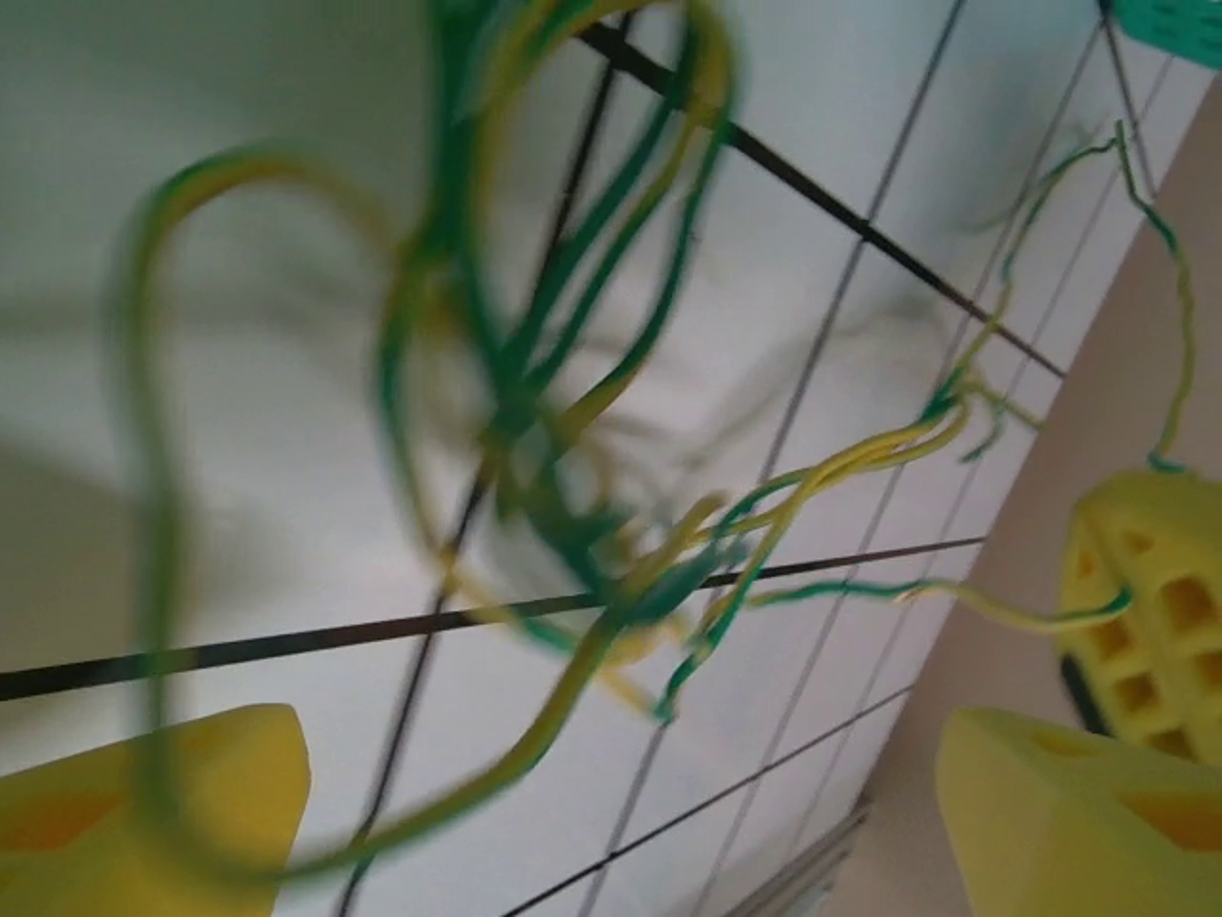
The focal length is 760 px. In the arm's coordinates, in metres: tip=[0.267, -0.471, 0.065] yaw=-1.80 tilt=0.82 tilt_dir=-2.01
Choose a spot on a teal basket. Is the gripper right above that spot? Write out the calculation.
Teal basket: at (1186, 37)
Where the gripper would land: (391, 550)
Offset right in the picture ≈ 0.266 m
Offset up in the picture ≈ 0.055 m
Picture right, in the arm's axes = (cos(yaw), sin(yaw)) = (cos(-1.80), sin(-1.80)) = (-0.227, -0.974)
Picture up, in the arm's axes = (-sin(yaw), cos(yaw)) = (0.974, -0.227)
Move = offset right * picture right + offset up * picture up = 0.266 * (-0.227, -0.974) + 0.055 * (0.974, -0.227) = (-0.007, -0.272) m
Goal = tip + move = (0.267, -0.471) + (-0.007, -0.272) = (0.260, -0.743) m
Length of the move = sqrt((-0.007)^2 + (-0.272)^2) = 0.272 m
Lined up (within 0.02 m)? 0.272 >= 0.02, so no
